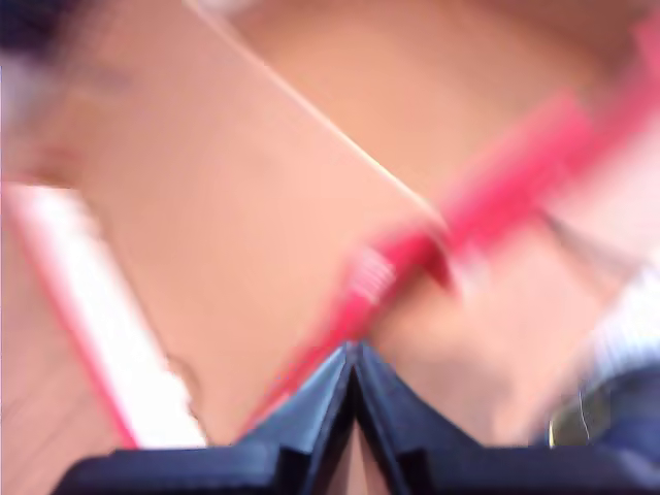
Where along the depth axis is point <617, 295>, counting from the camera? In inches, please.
Roughly 11.5 in from the viewpoint.
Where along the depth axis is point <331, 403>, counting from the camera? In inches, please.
Roughly 3.7 in from the viewpoint.
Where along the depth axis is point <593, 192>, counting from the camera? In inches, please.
Roughly 13.0 in from the viewpoint.
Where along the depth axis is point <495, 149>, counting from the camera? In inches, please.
Roughly 14.4 in from the viewpoint.
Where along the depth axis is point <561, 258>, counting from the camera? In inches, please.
Roughly 12.3 in from the viewpoint.
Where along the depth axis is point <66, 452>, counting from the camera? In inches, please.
Roughly 12.5 in from the viewpoint.
